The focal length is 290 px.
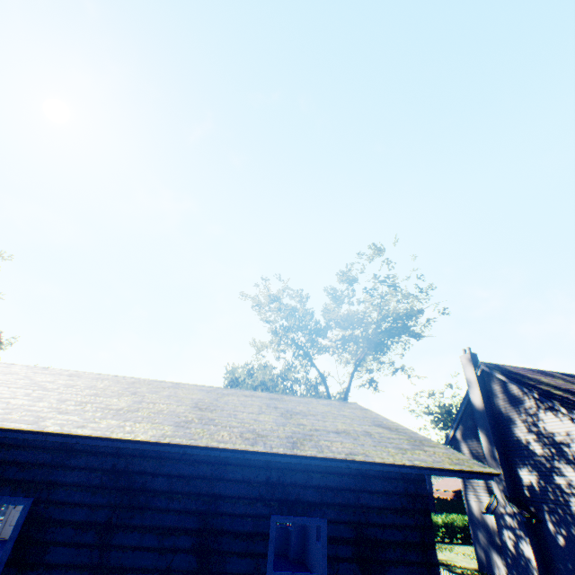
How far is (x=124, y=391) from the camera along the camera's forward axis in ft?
25.8

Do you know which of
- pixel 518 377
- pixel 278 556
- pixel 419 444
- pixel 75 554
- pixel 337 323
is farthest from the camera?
pixel 337 323

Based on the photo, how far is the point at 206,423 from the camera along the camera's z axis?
18.6 feet

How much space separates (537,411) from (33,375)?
73.7ft

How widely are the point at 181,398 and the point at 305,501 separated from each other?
4.21m

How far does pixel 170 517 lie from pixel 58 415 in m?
2.61

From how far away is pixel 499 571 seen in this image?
1622cm

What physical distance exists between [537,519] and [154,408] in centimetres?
1959

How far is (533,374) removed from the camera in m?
18.4

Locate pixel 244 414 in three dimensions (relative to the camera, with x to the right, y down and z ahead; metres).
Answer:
(-1.02, 3.04, 6.88)

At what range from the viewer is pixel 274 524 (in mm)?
5105

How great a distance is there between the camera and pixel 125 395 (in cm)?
729

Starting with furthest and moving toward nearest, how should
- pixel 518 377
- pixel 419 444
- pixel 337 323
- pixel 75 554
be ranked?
pixel 337 323 > pixel 518 377 > pixel 419 444 > pixel 75 554

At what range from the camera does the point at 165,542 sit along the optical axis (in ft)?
15.6

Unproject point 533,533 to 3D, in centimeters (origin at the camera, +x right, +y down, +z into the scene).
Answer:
(1244, 1244, 1455)

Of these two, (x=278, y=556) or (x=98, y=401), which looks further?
(x=278, y=556)

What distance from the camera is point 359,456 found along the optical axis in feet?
15.8

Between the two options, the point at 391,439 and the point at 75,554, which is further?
the point at 391,439

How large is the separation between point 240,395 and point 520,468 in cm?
1702

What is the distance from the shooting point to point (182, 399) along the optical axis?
7770 millimetres

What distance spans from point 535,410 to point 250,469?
1765 cm

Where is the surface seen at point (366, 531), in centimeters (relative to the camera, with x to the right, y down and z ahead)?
(144, 447, 527)

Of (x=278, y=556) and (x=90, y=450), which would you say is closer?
(x=90, y=450)
